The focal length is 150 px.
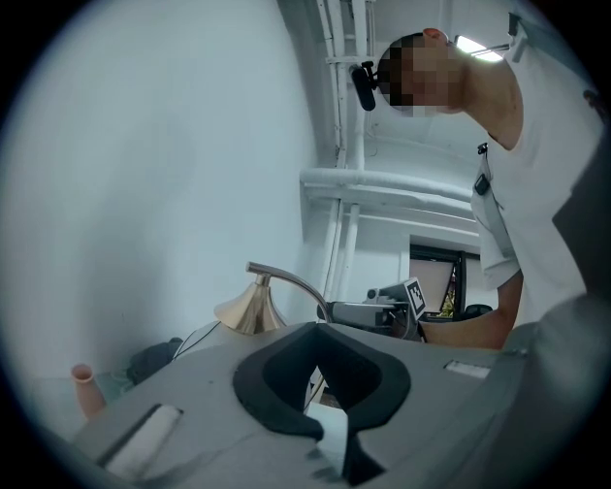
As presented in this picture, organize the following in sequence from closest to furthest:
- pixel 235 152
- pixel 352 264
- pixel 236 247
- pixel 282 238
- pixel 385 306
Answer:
1. pixel 385 306
2. pixel 235 152
3. pixel 236 247
4. pixel 282 238
5. pixel 352 264

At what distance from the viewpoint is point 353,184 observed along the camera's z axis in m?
1.20

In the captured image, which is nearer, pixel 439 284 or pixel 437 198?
pixel 437 198

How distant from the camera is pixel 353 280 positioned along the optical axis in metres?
1.29

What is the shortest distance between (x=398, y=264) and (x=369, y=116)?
77.33 inches

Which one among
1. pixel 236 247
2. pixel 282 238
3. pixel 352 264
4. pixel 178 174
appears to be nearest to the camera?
pixel 178 174

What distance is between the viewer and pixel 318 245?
4.950 feet

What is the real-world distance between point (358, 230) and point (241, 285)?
120.2 cm

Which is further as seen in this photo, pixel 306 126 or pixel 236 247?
pixel 306 126

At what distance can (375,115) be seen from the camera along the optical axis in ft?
4.96

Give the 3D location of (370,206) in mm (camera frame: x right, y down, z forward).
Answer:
(691, -408, 1443)

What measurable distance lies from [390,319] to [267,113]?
1020 millimetres

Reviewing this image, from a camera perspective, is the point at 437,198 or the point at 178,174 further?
the point at 437,198

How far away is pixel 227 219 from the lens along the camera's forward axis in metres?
0.56

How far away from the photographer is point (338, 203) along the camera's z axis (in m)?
1.42

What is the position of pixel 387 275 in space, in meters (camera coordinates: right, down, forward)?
(0.792, 0.297, 1.289)

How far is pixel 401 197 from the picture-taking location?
116.9 cm

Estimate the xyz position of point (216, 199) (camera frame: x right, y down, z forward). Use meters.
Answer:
(-0.333, -0.169, 0.491)

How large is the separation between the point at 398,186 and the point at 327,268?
92.7 centimetres

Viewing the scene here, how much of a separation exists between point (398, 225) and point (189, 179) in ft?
5.63

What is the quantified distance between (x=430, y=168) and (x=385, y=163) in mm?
670

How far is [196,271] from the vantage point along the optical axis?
17.23 inches

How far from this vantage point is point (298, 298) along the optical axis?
4.434 feet
